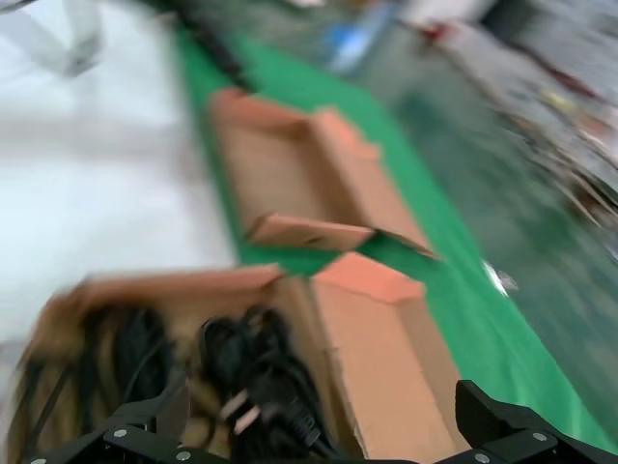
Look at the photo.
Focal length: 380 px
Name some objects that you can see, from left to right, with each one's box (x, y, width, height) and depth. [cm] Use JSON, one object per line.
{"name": "black cable bundle", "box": [12, 303, 162, 153], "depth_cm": 27.9}
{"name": "open cardboard box", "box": [26, 253, 440, 210], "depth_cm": 41.5}
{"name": "black cable bundle", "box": [199, 306, 143, 157], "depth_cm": 28.3}
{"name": "open cardboard box", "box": [211, 90, 223, 166], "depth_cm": 61.2}

